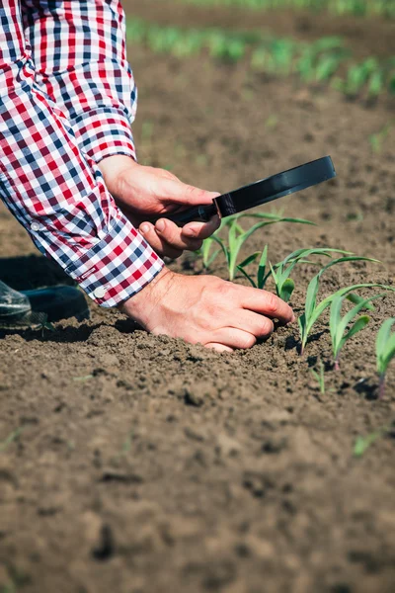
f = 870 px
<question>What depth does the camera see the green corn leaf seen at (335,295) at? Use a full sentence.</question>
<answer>In camera coordinates, the green corn leaf seen at (335,295) has a depth of 0.802 m.</answer>
